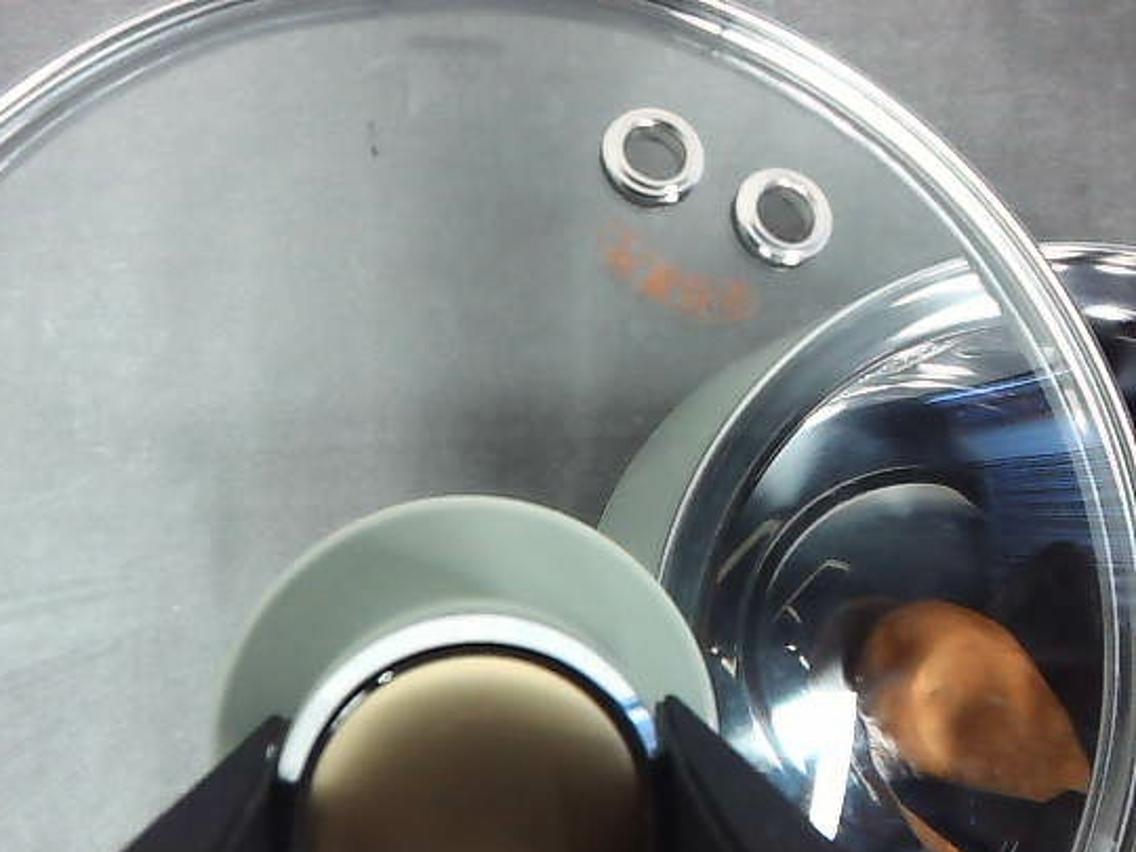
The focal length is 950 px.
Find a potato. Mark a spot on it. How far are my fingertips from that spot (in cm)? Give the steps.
Where the fingertips would meet: at (486, 735), depth ≈ 12.3 cm
Potato: at (968, 705), depth ≈ 31.8 cm
Ahead = object depth - fingertip depth = 31.8 - 12.3 = 19.5 cm
Right of the fingertips ≈ 16.1 cm
Down from the fingertips ≈ 3.7 cm
Distance = sqrt(ahead^2 + right^2 + down^2) = sqrt(19.5^2 + 16.1^2 + 3.7^2) = 25.6 cm
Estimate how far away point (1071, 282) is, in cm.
26.1
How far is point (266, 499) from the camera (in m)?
0.40
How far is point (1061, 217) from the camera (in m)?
0.41
